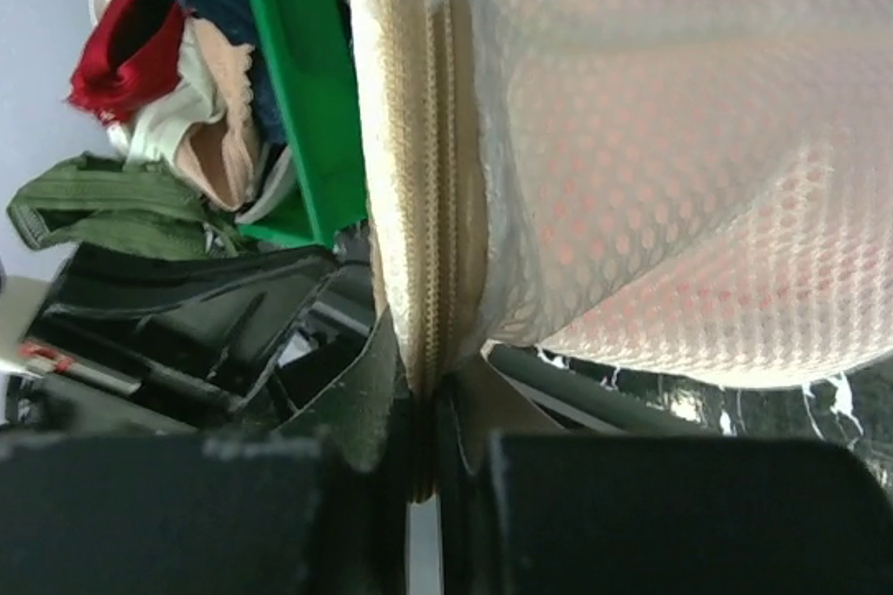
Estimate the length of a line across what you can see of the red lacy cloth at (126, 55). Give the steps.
True size ≈ 7.0 cm
Edges: (89, 36), (178, 83)
Size in the image = √((178 - 89)² + (83 - 36)²) = 101 px
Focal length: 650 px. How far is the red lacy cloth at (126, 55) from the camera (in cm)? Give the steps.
Distance from the camera = focal length · true size / size in the image = 650 · 7.0 / 101 = 45.0 cm
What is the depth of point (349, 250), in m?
0.538
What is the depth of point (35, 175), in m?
0.674
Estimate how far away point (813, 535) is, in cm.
3.0
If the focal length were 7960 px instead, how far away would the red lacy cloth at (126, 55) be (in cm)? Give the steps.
Distance from the camera = focal length · true size / size in the image = 7960 · 7.0 / 101 = 551.7 cm
